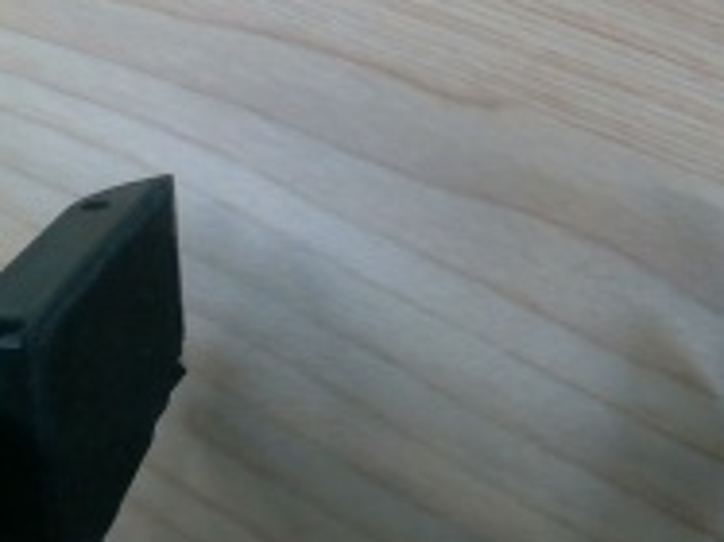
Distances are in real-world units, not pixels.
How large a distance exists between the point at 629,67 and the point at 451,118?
3.0cm

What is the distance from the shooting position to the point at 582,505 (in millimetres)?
106

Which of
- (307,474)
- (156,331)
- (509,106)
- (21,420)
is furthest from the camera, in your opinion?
(509,106)

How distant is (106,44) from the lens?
133 millimetres

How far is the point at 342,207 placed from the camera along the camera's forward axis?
0.122 m

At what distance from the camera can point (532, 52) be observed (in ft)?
0.432

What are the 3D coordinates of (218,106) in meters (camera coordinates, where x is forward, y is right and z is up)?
(0.129, -0.022, 0.026)

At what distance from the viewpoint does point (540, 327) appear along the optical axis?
11.5 cm

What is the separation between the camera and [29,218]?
122 mm

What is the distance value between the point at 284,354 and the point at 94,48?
60 mm

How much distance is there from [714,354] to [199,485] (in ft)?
0.228

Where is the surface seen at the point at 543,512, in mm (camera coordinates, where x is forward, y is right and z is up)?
(106, 23, -30)

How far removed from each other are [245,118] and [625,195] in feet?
0.190

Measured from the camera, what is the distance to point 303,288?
117 millimetres

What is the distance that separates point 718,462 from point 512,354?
0.029 meters

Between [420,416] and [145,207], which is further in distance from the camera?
[420,416]

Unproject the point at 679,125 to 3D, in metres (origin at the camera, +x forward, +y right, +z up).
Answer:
(0.126, 0.049, 0.022)

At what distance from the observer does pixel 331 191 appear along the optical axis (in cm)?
12.3

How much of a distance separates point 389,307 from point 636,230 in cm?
3.8

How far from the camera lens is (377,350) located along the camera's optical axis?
114mm

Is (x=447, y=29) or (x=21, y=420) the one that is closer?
(x=21, y=420)

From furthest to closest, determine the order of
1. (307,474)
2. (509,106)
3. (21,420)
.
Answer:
(509,106) > (307,474) > (21,420)

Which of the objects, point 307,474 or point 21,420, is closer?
point 21,420
